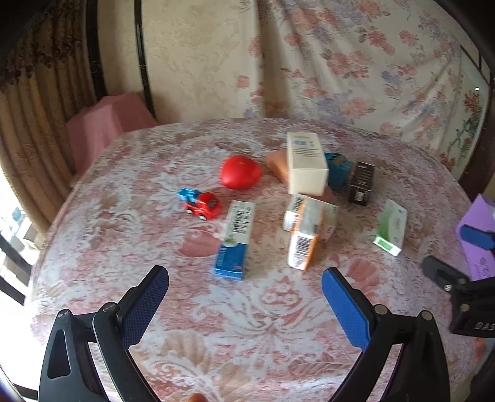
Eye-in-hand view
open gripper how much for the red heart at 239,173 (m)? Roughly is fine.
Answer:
0.06 metres
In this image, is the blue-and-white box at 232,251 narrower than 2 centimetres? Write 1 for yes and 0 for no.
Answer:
0
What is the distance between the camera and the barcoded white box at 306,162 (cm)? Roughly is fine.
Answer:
24 centimetres
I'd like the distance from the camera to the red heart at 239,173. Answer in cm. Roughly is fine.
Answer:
29 centimetres
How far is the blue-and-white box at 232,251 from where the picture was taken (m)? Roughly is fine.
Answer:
0.22 metres
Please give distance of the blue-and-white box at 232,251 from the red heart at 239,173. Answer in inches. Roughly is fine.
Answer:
5 inches
